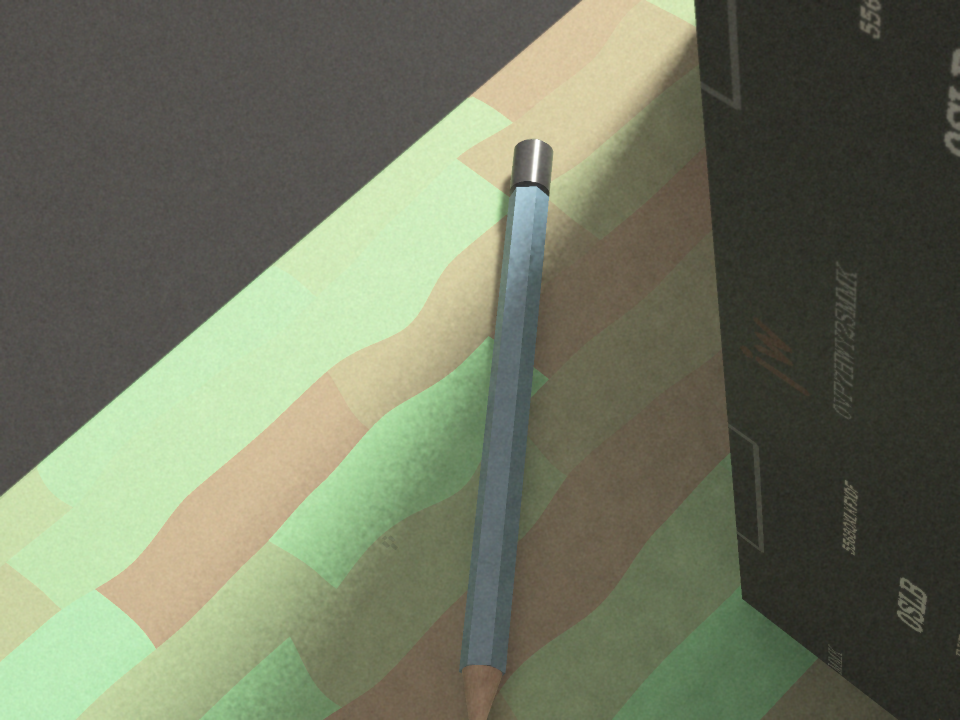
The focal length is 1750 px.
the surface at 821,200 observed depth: 18 cm.
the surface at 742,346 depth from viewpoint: 22 cm.
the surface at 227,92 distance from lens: 134 cm.
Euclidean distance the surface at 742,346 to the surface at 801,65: 6 cm.
